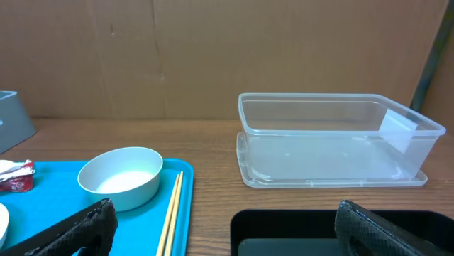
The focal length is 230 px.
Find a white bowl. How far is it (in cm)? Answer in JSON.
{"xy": [118, 176], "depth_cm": 39.5}
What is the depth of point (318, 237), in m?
0.288
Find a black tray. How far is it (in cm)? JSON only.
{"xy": [270, 232], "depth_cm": 28.7}
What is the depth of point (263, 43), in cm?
54.9
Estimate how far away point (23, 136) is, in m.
0.520
